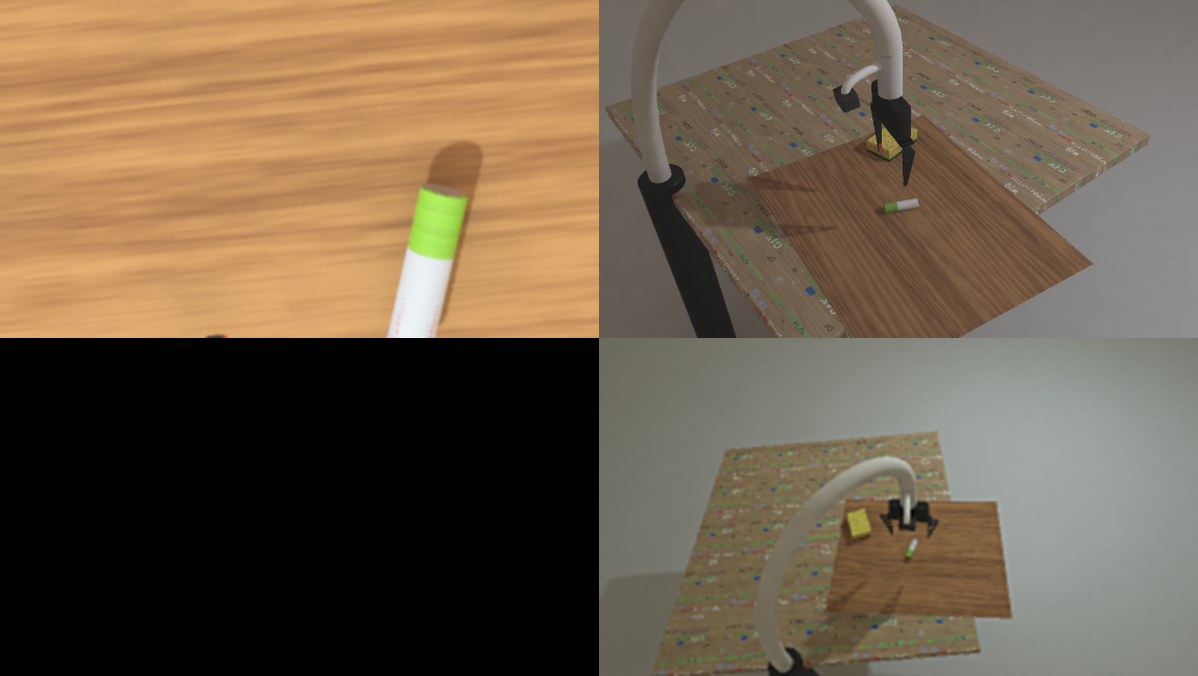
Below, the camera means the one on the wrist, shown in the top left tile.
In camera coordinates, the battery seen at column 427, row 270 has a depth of 261 mm.
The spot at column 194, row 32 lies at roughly 274 mm from the camera.
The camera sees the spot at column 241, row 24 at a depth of 271 mm.
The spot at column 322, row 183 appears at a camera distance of 279 mm.
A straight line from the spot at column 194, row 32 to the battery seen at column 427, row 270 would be 126 mm long.
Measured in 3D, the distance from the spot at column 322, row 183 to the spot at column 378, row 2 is 74 mm.
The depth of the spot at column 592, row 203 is 265 mm.
